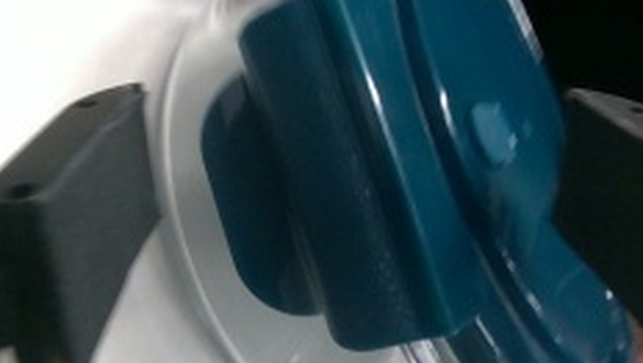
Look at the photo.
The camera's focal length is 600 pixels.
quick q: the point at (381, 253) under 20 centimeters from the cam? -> yes
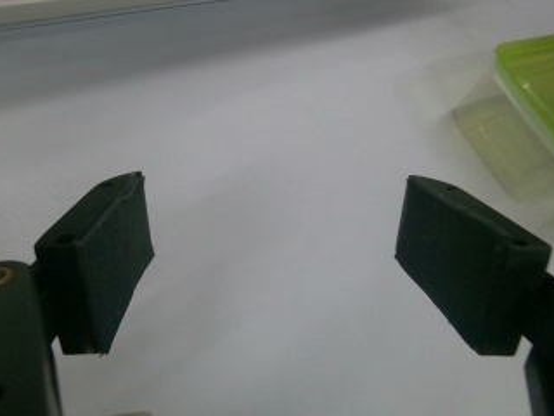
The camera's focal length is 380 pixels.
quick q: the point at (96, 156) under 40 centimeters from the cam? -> yes
